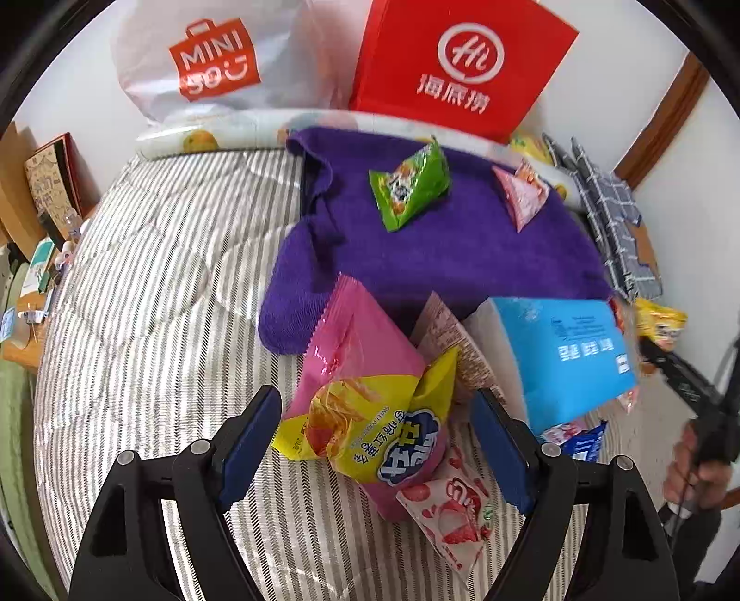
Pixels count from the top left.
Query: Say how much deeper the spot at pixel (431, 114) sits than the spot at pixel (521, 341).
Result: 14.9cm
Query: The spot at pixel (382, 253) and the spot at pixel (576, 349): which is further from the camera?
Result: the spot at pixel (382, 253)
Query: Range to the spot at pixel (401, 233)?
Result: 23.5cm
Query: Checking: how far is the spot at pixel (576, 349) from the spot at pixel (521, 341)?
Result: 5.1cm
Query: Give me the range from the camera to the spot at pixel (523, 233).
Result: 28.8cm
